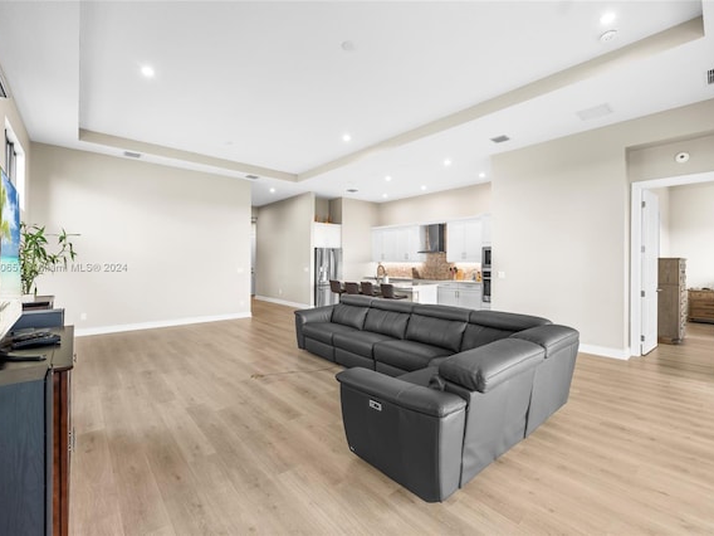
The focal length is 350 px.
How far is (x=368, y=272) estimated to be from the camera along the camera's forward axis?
34.5 ft

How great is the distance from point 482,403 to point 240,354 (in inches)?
149

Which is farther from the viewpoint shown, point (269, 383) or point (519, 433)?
point (269, 383)

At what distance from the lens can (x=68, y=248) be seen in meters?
5.96

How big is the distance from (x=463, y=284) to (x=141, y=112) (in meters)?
6.49

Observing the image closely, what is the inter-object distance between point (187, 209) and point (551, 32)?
6750 millimetres

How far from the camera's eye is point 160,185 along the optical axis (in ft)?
22.6

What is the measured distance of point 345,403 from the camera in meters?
2.21

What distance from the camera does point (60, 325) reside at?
9.97ft

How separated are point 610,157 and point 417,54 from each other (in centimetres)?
314

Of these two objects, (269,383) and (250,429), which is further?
(269,383)

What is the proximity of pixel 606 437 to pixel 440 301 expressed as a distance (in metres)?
5.65

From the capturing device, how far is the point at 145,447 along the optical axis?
2498 millimetres

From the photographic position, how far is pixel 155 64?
3637 millimetres

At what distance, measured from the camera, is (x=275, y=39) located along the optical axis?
3193 millimetres

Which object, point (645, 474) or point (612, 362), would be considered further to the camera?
point (612, 362)

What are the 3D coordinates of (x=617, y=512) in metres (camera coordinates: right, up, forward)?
(1.36, -1.27, 1.76)

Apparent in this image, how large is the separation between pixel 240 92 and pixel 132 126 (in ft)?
7.46

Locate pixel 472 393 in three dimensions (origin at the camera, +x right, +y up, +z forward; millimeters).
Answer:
(620, -670, 1842)

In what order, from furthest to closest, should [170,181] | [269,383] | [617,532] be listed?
[170,181]
[269,383]
[617,532]

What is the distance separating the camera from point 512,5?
2670 millimetres

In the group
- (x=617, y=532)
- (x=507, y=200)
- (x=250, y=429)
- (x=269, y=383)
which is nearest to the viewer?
(x=617, y=532)

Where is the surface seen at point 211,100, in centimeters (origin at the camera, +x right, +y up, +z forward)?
(-181, 210, 441)
